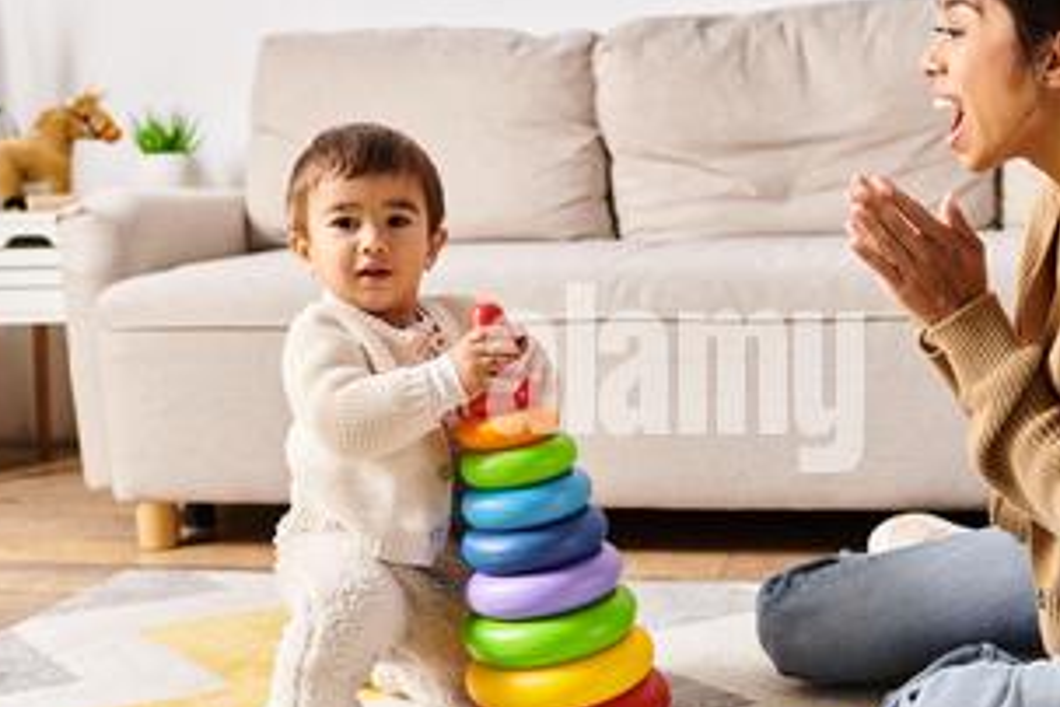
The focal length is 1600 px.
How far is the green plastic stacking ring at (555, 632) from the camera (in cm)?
142.6
